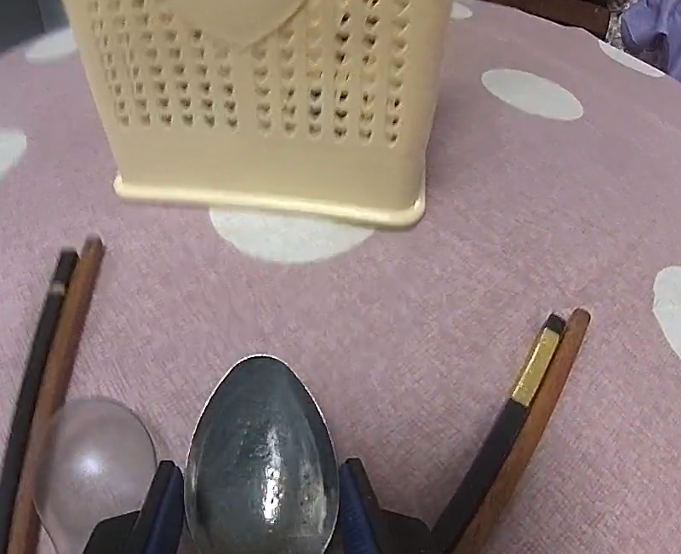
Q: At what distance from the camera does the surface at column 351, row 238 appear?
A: That's 19.9cm.
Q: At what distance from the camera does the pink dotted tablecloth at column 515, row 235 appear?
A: That's 20.7cm.
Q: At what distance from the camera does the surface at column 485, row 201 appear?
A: That's 22.2cm.
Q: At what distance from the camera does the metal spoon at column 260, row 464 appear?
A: That's 11.4cm.
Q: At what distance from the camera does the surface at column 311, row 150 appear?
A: That's 18.7cm.
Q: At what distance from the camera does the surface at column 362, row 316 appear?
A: That's 17.1cm.
